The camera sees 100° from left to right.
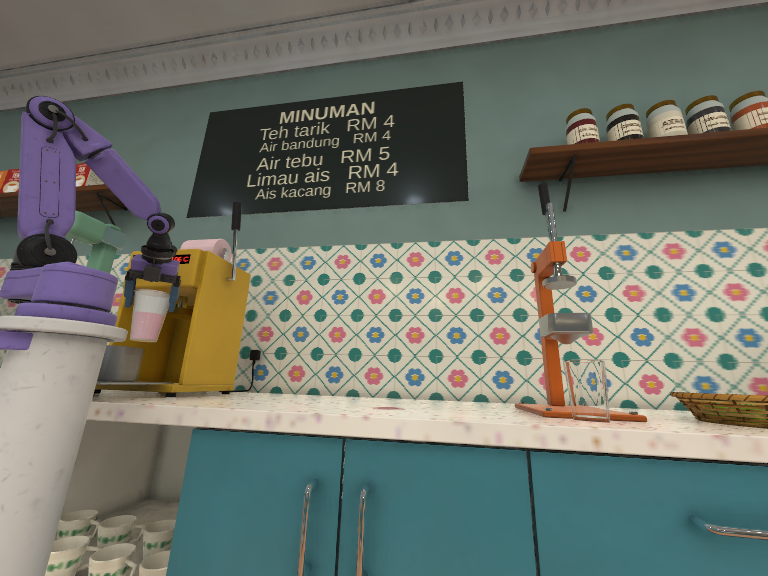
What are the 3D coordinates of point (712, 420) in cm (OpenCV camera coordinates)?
(63.3, 25.5, 62.1)

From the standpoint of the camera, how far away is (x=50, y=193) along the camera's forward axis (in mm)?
632

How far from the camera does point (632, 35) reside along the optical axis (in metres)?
1.399

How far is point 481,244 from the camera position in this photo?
1249 mm

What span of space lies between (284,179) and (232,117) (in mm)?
521

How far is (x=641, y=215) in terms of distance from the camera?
117.8 cm

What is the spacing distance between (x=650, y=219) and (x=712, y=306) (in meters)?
0.347

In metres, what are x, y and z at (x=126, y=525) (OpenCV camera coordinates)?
(-0.655, 0.604, 0.820)

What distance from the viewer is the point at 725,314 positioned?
1.045 meters

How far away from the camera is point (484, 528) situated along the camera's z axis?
489mm

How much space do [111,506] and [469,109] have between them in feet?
6.560

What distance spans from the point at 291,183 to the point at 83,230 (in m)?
0.767

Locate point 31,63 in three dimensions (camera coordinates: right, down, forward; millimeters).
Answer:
(-2053, -1308, 1878)

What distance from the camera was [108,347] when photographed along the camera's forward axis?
787mm

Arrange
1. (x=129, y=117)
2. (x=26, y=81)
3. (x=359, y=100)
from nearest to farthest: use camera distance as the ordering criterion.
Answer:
(x=359, y=100) < (x=129, y=117) < (x=26, y=81)

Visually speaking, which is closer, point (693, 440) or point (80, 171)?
point (693, 440)

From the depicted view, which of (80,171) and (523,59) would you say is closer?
(523,59)

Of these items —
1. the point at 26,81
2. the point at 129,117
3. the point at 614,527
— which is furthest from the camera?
the point at 26,81

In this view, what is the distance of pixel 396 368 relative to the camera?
3.845ft

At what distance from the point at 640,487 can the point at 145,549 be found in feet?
3.462

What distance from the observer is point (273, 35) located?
5.398 ft

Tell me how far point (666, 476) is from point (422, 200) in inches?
43.73

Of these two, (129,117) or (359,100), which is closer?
(359,100)
